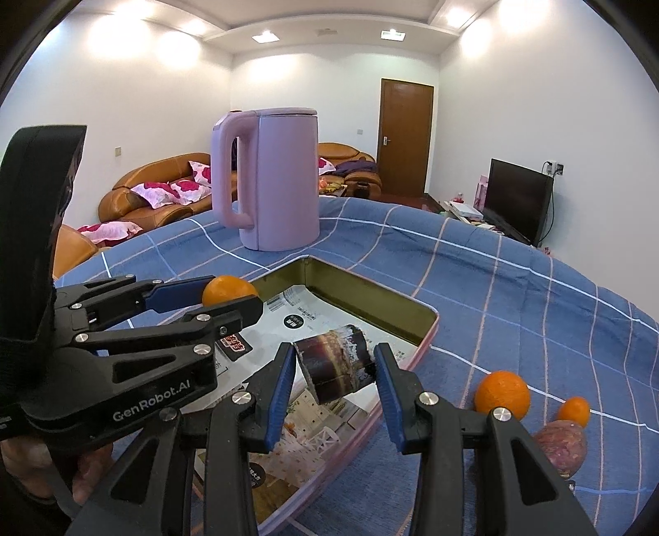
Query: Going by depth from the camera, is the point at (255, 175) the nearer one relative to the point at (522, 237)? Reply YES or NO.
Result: YES
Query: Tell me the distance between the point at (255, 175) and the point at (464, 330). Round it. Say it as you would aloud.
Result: thirty-two centimetres
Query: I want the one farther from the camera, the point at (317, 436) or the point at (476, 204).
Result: the point at (476, 204)
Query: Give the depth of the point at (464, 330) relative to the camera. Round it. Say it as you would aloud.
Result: twenty-three centimetres
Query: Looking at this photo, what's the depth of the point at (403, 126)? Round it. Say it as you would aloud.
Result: three hundred forty-three centimetres
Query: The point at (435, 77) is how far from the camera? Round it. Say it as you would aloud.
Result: two hundred eighty-seven centimetres
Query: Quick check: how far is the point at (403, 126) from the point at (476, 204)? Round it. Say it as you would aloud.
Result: two hundred thirty-five centimetres
